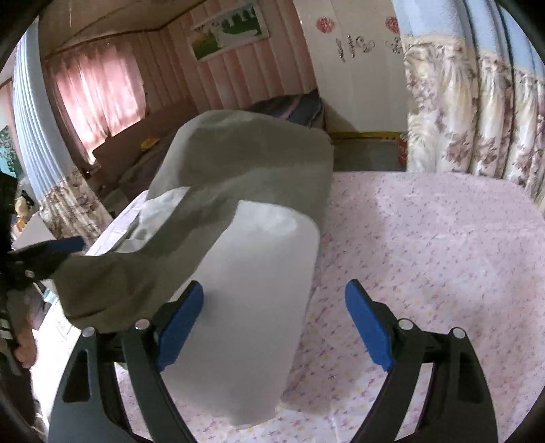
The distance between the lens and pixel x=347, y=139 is 2131 mm.
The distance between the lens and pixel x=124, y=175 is 1860 mm.
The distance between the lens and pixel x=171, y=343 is 65 mm.
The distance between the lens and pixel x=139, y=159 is 2013 mm.
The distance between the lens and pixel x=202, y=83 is 2731 mm.
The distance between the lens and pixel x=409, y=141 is 316 mm.
